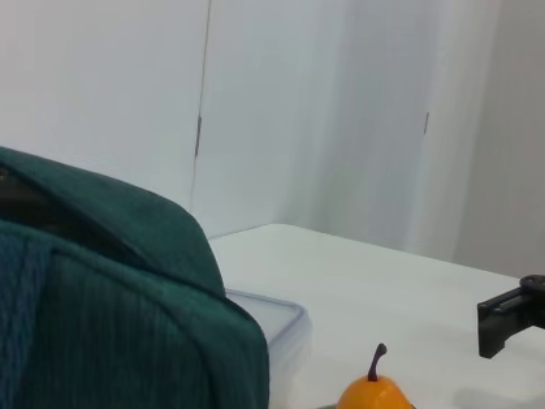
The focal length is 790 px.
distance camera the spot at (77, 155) 0.708 metres
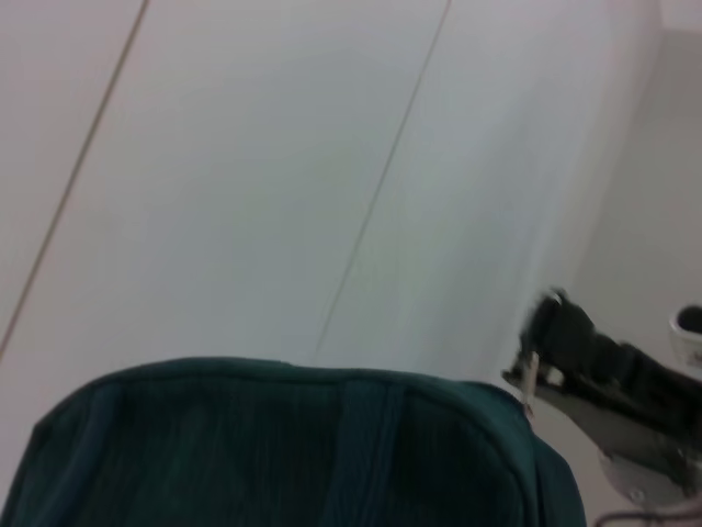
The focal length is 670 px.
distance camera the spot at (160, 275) 0.530 metres
